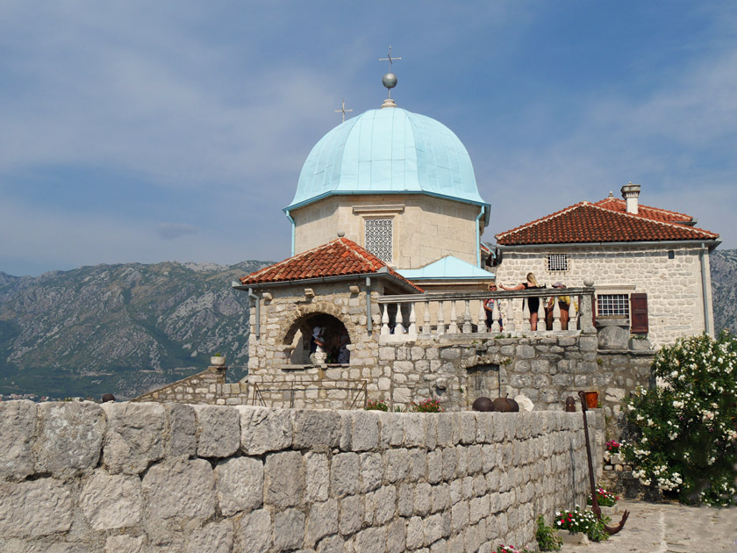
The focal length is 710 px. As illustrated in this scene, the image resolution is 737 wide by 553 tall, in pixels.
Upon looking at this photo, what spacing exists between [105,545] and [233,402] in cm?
1397

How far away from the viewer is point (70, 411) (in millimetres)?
2727

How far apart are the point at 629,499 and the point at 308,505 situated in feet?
37.1

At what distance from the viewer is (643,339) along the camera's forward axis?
14.9m

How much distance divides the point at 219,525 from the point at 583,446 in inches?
388

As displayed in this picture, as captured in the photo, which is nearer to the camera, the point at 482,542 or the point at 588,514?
the point at 482,542

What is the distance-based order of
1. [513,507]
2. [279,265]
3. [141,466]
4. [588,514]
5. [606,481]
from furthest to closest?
[279,265] → [606,481] → [588,514] → [513,507] → [141,466]

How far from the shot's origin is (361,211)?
21.7 meters

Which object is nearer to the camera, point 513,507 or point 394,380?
point 513,507

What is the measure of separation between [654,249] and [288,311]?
1472 cm

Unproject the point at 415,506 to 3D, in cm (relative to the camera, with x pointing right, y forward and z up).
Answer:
(37, 552, -179)

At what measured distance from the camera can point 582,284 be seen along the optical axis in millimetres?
25422

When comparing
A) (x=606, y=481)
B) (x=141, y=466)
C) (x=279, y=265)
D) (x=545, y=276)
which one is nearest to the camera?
(x=141, y=466)

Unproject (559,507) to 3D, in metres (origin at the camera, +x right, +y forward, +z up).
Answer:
(2.69, 9.99, -3.26)

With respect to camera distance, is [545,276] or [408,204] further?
[545,276]

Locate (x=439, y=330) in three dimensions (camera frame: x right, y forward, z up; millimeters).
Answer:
(1492, 14977, -1140)

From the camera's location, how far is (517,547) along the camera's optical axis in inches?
315

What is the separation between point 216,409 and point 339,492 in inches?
56.2

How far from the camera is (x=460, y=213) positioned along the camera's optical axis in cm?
2258

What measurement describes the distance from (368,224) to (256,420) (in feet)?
60.2

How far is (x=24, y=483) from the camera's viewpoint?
8.42 ft

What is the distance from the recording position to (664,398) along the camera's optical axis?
13219 millimetres

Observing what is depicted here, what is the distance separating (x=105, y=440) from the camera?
285cm
